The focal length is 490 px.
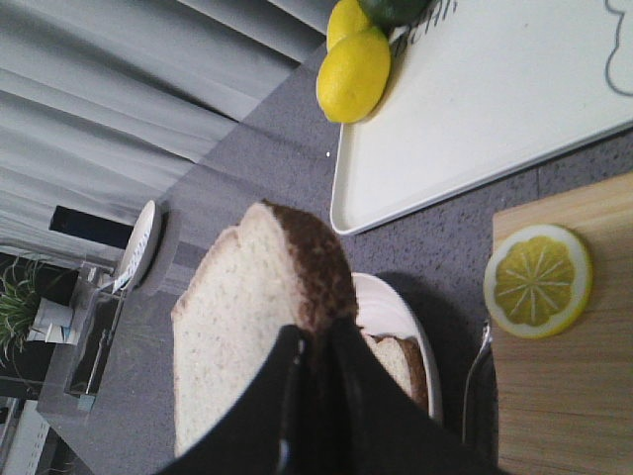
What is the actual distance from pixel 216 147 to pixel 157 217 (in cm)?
27.1

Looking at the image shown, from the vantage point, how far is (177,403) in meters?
0.194

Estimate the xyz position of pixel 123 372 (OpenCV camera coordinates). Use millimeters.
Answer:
(-377, 290, 971)

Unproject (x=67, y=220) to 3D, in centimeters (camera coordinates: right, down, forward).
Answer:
(-63.3, -1.5, 126.5)

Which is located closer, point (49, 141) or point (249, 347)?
point (249, 347)

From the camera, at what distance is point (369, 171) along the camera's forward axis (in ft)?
1.430

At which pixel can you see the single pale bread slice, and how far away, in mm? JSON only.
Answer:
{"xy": [248, 317], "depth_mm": 140}

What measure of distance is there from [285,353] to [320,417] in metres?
0.014

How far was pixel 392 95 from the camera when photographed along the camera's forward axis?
0.451 metres

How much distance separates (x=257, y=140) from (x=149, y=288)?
17.23 inches

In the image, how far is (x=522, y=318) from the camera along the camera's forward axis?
24.2cm

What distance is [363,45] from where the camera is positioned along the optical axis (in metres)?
0.436

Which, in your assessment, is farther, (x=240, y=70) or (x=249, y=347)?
(x=240, y=70)

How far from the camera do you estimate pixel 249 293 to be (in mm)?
140

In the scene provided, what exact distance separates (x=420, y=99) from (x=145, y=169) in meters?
0.832

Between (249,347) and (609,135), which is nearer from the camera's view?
(249,347)

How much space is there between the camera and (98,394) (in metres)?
1.089

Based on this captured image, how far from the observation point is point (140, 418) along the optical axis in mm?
776
